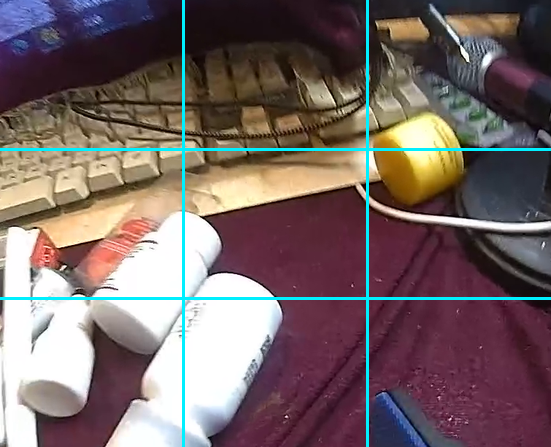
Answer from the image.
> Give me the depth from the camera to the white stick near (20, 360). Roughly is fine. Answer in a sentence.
The white stick near (20, 360) appears at a camera distance of 16 centimetres.
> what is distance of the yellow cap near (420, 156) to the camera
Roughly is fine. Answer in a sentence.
In camera coordinates, the yellow cap near (420, 156) has a depth of 21 centimetres.
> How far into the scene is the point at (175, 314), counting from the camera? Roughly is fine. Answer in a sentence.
From the viewpoint of this photo, the point at (175, 314) is 17 centimetres away.
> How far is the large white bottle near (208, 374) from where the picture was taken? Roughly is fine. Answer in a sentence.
The distance between the lens and the large white bottle near (208, 374) is 14 centimetres.
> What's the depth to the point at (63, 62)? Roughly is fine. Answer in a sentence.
The point at (63, 62) has a depth from the camera of 30 centimetres.
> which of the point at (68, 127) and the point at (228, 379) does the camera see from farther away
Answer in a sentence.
Comparing how far the point at (68, 127) and the point at (228, 379) are from the camera, the farther is the point at (68, 127).
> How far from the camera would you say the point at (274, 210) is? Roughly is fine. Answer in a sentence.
In this image, the depth of the point at (274, 210) is roughly 24 centimetres.
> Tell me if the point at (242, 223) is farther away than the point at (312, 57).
No.
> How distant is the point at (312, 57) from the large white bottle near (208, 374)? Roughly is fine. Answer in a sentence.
As the crow flies, the large white bottle near (208, 374) to the point at (312, 57) is 24 centimetres.
